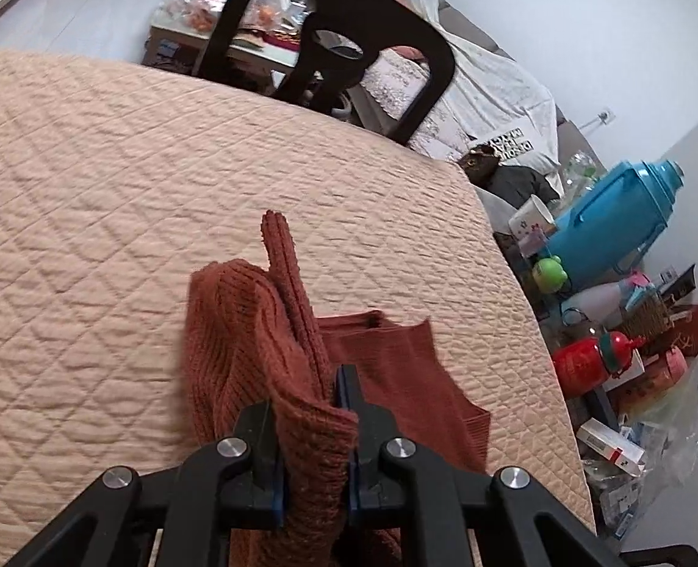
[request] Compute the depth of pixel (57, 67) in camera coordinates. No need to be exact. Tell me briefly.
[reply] Roughly 0.25m.
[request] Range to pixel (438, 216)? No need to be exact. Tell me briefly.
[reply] About 0.50m from the camera.
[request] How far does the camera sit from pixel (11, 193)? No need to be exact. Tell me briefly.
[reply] Roughly 0.18m from the viewpoint.
